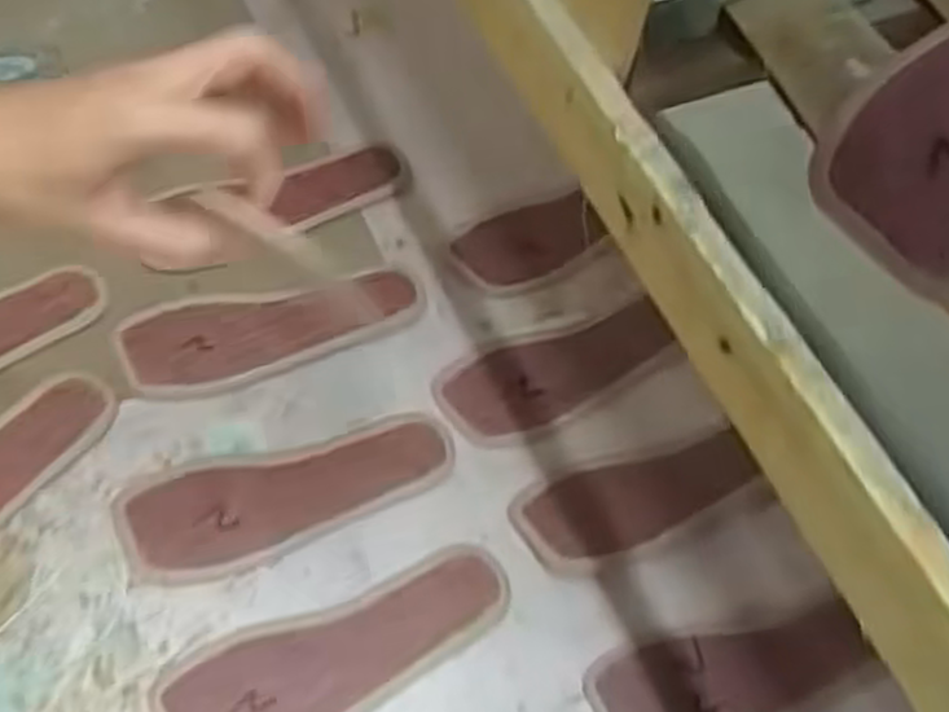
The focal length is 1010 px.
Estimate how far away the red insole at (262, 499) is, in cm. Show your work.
Edge pixels: (123, 546), (449, 438)
Physical size ≈ 20.8 cm
Size in the image = √((449 - 123)² + (546 - 438)²) = 343 px
Depth = focal length × physical size / size in the image = 1010 × 20.8 / 343 = 61.2 cm
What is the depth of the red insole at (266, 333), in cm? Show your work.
Edge pixels: (120, 359), (415, 310)
Physical size ≈ 19.7 cm
Size in the image = √((415 - 120)² + (359 - 310)²) = 299 px
Depth = focal length × physical size / size in the image = 1010 × 19.7 / 299 = 66.5 cm
